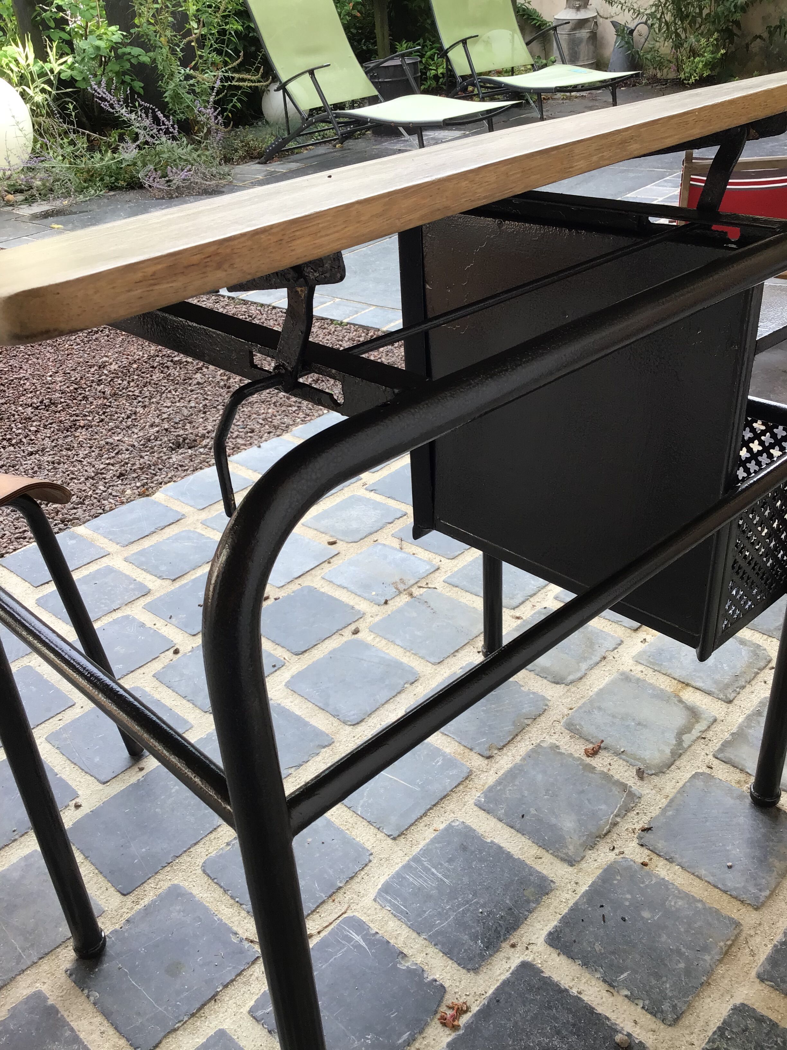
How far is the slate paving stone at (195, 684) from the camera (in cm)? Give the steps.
Endpoints: (155, 676), (282, 661)
Real size ≈ 19.8 cm
Size in pixels = √((282 - 155)² + (676 - 661)²) = 128 px
Focal length ≈ 940 px
Depth = focal length · real size / size in pixels = 940 · 19.8 / 128 = 145.4 cm
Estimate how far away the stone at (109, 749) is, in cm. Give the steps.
Endpoints: (47, 739), (190, 723)
Real size ≈ 19.3 cm
Size in pixels = √((190 - 47)² + (739 - 723)²) = 144 px
Depth = focal length · real size / size in pixels = 940 · 19.3 / 144 = 126.0 cm
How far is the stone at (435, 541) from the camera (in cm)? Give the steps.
Endpoints: (401, 528), (461, 552)
Real size ≈ 12.3 cm
Size in pixels = √((461 - 401)² + (552 - 528)²) = 65 px
Depth = focal length · real size / size in pixels = 940 · 12.3 / 65 = 177.9 cm
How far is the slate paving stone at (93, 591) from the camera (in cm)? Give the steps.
Endpoints: (36, 601), (149, 589)
Real size ≈ 19.9 cm
Size in pixels = √((149 - 36)² + (601 - 589)²) = 114 px
Depth = focal length · real size / size in pixels = 940 · 19.9 / 114 = 164.1 cm
